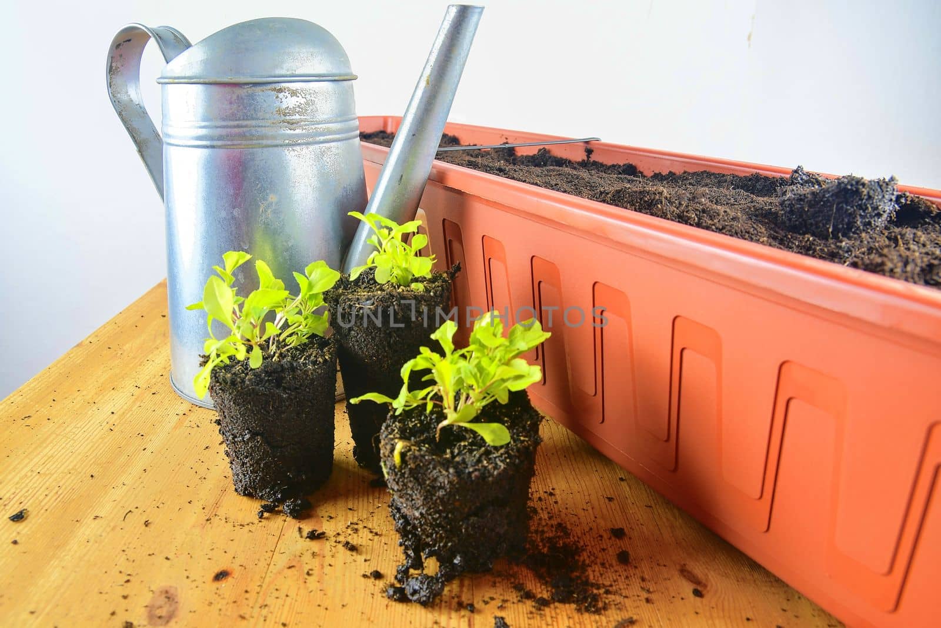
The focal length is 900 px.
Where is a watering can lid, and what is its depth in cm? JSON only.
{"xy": [263, 56], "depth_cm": 48.8}
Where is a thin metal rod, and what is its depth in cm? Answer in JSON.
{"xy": [524, 143], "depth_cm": 71.4}
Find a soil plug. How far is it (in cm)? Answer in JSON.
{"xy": [460, 453], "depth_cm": 40.0}
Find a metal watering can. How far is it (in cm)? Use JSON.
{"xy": [243, 156], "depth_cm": 50.3}
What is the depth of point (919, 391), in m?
0.336
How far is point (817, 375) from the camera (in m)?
0.367
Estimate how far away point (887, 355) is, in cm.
34.2
